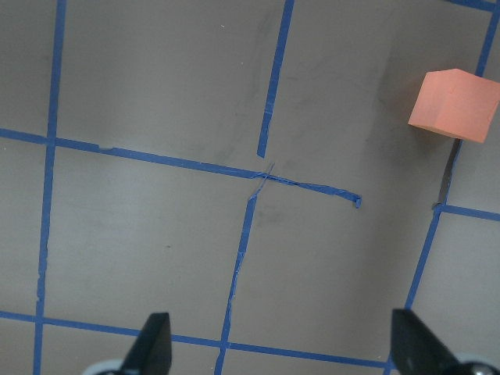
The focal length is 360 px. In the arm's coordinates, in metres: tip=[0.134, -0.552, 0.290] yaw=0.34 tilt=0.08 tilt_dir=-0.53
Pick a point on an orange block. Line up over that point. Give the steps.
Orange block: pixel (457, 101)
Where the gripper would land: (250, 197)
Offset right in the image ≈ 0.214 m
Offset up in the image ≈ 0.106 m
Image right, in the arm's axes = (cos(yaw), sin(yaw)) = (cos(0.34), sin(0.34)) = (0.943, 0.333)
Image up, in the arm's axes = (-sin(yaw), cos(yaw)) = (-0.333, 0.943)
Move = offset right · image right + offset up · image up = 0.214 · (0.943, 0.333) + 0.106 · (-0.333, 0.943) = (0.167, 0.171) m
Target = tip + move = (0.134, -0.552) + (0.167, 0.171) = (0.301, -0.381) m
Length of the move = √(0.167² + 0.171²) = 0.239 m
Lined up before moving (within 0.02 m)? 0.239 ≥ 0.02, so no
